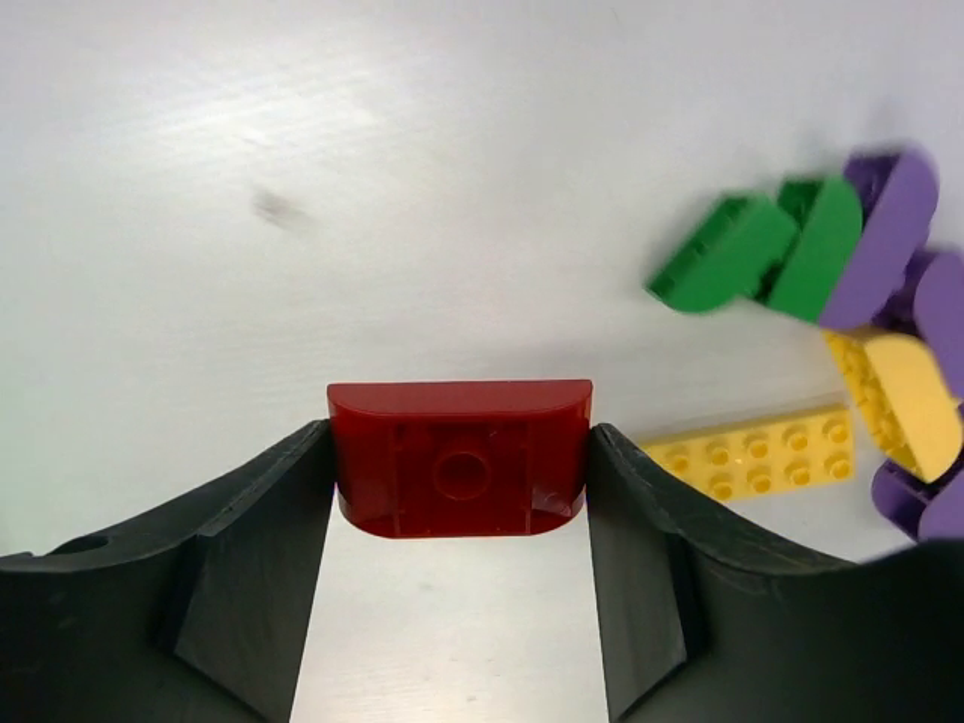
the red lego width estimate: 1.4 inches
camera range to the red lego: 4.9 inches
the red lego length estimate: 2.1 inches
